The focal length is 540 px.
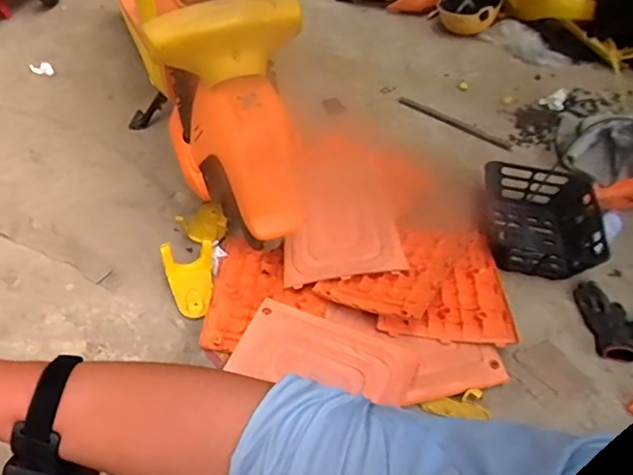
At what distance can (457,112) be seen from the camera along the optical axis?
2.355 metres

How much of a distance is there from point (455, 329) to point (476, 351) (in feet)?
0.212

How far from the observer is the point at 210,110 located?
1.152 meters

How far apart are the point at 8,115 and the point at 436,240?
1.455 metres

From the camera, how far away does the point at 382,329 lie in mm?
1212

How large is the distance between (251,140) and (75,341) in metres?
0.570

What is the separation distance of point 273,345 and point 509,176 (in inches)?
39.49

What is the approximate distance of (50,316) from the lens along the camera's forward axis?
116.1 centimetres

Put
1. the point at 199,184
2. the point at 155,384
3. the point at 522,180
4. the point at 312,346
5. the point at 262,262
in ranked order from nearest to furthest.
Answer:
the point at 155,384 → the point at 312,346 → the point at 199,184 → the point at 262,262 → the point at 522,180

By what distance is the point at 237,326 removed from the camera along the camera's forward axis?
1.198 m

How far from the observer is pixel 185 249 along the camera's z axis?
1.384 meters

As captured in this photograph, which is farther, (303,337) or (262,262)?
(262,262)

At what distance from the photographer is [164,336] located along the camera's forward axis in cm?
116.9

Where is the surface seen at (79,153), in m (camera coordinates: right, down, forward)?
(-0.731, -0.258, 1.614)

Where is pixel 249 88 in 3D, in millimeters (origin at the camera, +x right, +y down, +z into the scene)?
(-131, -290, 1044)

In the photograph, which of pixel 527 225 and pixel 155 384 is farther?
pixel 527 225

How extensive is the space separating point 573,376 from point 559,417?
0.127 metres

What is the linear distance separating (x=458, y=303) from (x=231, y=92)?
715mm

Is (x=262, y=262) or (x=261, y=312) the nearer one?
(x=261, y=312)

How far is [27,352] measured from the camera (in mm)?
1085

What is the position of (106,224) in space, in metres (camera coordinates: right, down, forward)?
(-0.566, -0.035, 1.416)

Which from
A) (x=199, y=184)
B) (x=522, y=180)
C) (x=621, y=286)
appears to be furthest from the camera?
(x=522, y=180)

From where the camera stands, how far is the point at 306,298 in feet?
4.093
